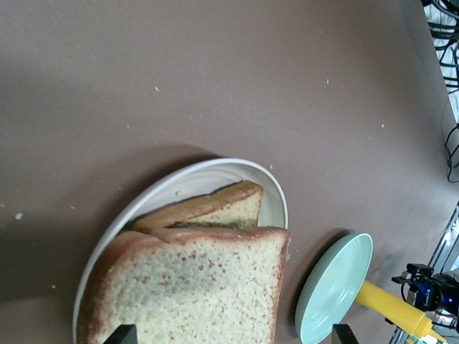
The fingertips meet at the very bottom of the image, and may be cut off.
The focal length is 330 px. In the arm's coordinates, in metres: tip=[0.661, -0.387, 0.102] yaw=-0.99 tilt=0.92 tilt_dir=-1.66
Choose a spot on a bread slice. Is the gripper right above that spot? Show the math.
Bread slice: pixel (197, 289)
Where the gripper would land: (166, 271)
Error right in the image ~ 0.015 m
Error up in the image ~ -0.024 m
Image right, in the arm's axes = (cos(yaw), sin(yaw)) = (cos(-0.99), sin(-0.99)) = (0.549, -0.836)
Image up, in the arm's axes = (-sin(yaw), cos(yaw)) = (0.836, 0.549)
Move = error right * image right + error up * image up = 0.015 * (0.549, -0.836) + (-0.024) * (0.836, 0.549) = (-0.012, -0.026) m
Target = tip + move = (0.661, -0.387) + (-0.012, -0.026) = (0.649, -0.413) m
Distance to move = sqrt((-0.012)**2 + (-0.026)**2) = 0.029 m
Lined up (within 0.02 m)? 0.029 >= 0.02, so no
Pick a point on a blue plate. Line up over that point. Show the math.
Blue plate: pixel (332, 287)
Where the gripper would land: (166, 271)
Error right in the image ~ 0.294 m
Error up in the image ~ -0.288 m
Image right, in the arm's axes = (cos(yaw), sin(yaw)) = (cos(-0.99), sin(-0.99)) = (0.549, -0.836)
Image up, in the arm's axes = (-sin(yaw), cos(yaw)) = (0.836, 0.549)
Move = error right * image right + error up * image up = 0.294 * (0.549, -0.836) + (-0.288) * (0.836, 0.549) = (-0.079, -0.404) m
Target = tip + move = (0.661, -0.387) + (-0.079, -0.404) = (0.582, -0.791) m
Distance to move = sqrt((-0.079)**2 + (-0.404)**2) = 0.412 m
Already lined up (within 0.02 m)? 0.412 >= 0.02, so no
